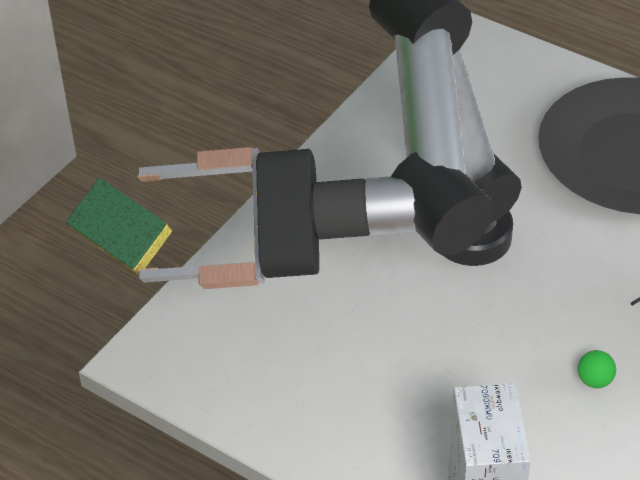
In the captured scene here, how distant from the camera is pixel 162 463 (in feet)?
8.459

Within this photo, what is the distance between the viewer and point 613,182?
1980mm

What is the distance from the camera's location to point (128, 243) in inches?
61.49

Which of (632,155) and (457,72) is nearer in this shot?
(457,72)

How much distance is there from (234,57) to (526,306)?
5.149 feet

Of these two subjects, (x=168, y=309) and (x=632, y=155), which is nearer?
(x=168, y=309)

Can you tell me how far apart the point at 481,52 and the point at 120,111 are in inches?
46.83

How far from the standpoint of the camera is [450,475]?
1632mm

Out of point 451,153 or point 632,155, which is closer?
point 451,153

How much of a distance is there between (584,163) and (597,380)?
37.2 centimetres

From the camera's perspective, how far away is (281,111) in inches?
124.68

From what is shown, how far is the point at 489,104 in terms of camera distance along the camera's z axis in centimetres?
209.3

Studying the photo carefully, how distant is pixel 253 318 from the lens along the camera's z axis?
1843 millimetres

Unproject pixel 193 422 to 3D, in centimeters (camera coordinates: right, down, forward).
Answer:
(-14.0, 20.2, 174.0)

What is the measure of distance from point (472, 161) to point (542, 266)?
19.1 centimetres

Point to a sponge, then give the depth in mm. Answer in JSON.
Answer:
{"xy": [119, 226], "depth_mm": 1568}

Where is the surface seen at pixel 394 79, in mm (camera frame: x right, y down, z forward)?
(101, -218, 2132)

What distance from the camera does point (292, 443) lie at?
1.718 m
